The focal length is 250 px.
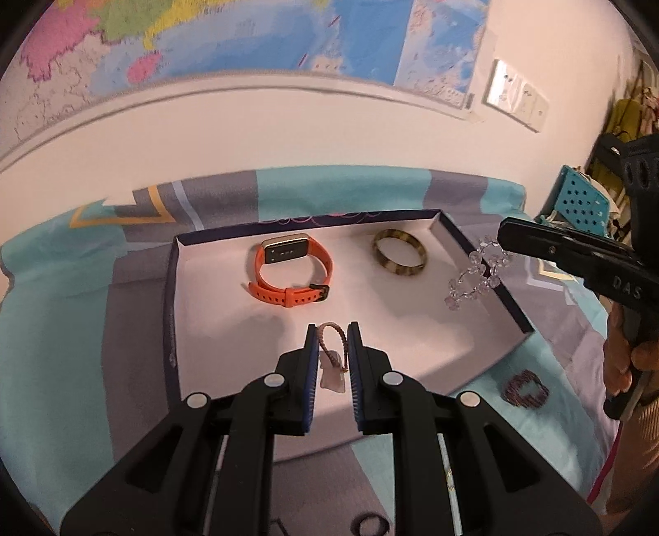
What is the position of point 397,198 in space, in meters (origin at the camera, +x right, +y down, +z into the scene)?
(0.096, -0.098, 0.348)

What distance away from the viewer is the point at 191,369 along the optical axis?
0.147 metres

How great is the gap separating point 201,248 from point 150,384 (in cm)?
12.7

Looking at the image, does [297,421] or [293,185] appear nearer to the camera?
[297,421]

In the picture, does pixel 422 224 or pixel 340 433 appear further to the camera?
pixel 422 224

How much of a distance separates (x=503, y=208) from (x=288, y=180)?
495mm

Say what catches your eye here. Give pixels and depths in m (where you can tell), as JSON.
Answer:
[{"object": "orange watch", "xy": [288, 268], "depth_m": 0.224}, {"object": "shallow white box", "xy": [214, 289], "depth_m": 0.196}, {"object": "clear bead bracelet", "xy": [478, 272]}, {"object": "pale pendant", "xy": [332, 363], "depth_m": 0.123}, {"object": "teal perforated basket", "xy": [581, 198]}, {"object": "dark beaded bracelet", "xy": [526, 389]}]

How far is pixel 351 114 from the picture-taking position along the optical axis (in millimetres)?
258

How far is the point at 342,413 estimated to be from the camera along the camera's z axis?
5.87 inches

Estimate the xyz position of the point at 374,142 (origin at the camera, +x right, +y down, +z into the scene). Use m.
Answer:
(0.055, -0.159, 0.296)

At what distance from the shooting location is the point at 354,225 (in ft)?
0.851

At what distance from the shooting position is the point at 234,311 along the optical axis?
18.6 cm

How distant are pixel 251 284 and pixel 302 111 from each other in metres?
0.190

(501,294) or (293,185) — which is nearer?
(501,294)

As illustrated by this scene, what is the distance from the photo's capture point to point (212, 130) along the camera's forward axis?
213 millimetres

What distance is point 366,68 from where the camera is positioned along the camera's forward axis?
0.219 m

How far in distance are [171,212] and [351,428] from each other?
26.7cm

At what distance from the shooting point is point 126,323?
15.4cm
